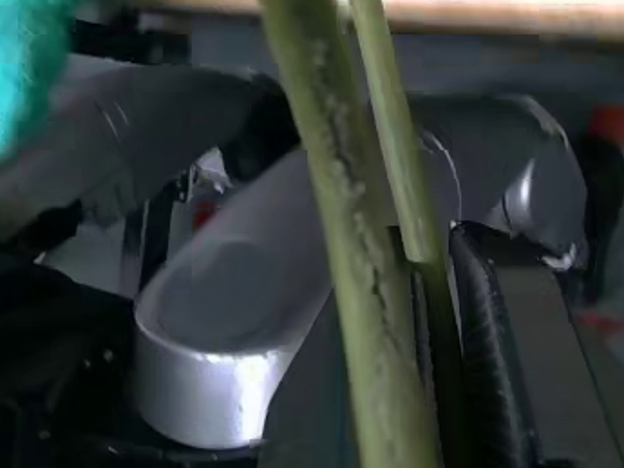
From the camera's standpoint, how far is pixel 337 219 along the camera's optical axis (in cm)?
6.8

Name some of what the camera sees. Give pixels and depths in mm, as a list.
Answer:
- plant stem (331, 215): 69 mm

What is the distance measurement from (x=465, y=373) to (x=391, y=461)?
19mm

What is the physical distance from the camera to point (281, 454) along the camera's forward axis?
0.064m

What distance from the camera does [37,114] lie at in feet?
0.660

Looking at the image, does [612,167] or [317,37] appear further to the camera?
[612,167]

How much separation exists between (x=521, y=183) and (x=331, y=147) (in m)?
0.411

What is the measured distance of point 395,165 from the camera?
77 mm

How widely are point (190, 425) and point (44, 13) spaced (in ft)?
0.504

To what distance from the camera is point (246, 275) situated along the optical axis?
0.291 meters

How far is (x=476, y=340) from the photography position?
0.075m

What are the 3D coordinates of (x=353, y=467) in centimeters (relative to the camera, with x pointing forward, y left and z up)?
(6.3, -0.4, -2.0)

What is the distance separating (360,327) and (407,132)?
25 millimetres

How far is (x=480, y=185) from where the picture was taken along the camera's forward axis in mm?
397

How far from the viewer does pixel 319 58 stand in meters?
0.062

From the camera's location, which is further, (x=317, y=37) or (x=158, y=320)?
(x=158, y=320)

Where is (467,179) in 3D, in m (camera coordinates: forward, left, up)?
(0.387, -0.086, 0.030)

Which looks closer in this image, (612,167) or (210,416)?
(210,416)
